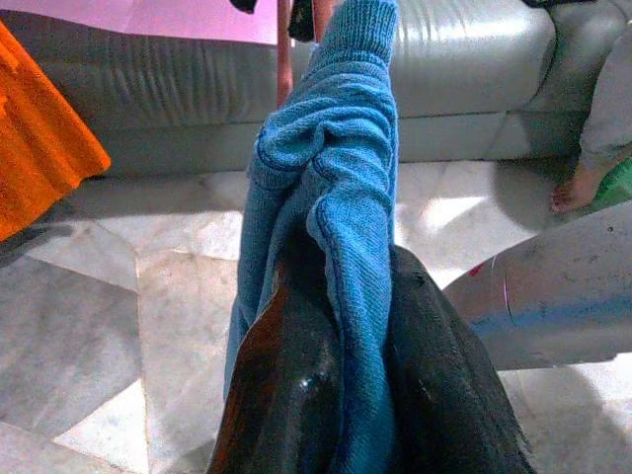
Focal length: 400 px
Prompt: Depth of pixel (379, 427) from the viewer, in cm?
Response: 5.8 cm

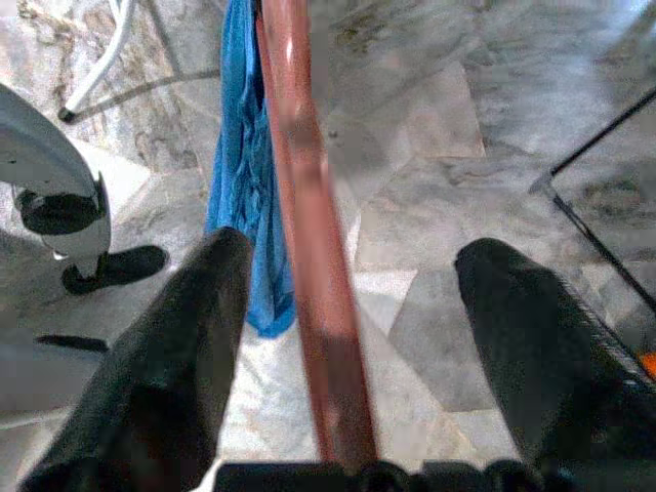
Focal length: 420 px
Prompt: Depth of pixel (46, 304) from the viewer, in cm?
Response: 79.5 cm

